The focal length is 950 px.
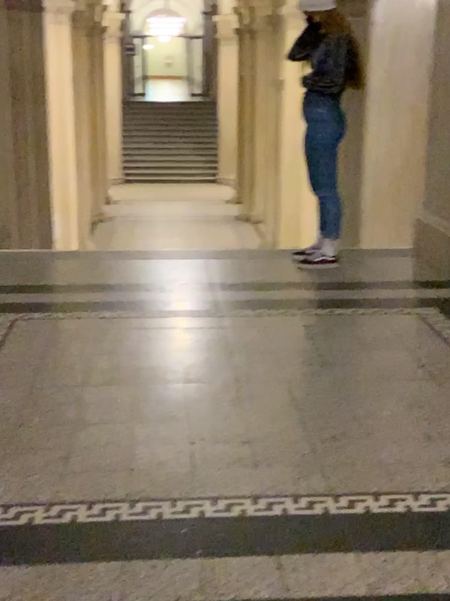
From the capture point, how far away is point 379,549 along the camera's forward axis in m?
2.48

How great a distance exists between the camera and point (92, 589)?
2.29 m

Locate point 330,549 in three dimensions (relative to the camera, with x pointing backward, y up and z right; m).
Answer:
(-2.48, -0.65, 0.28)

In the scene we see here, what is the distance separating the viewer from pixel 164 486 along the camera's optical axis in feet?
9.30

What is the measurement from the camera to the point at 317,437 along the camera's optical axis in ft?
10.5

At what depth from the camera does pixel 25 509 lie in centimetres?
269

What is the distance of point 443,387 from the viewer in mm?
3705

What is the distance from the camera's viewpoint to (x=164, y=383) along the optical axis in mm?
3728

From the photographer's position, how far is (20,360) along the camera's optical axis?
4.00m

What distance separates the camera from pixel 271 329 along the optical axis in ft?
14.7
